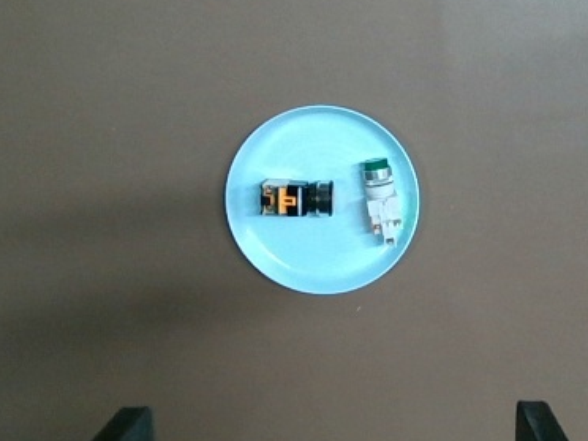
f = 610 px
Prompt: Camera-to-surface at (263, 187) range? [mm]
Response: around 576 mm

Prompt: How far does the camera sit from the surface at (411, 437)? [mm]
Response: around 656 mm

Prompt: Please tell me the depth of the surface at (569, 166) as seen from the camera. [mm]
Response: around 563 mm

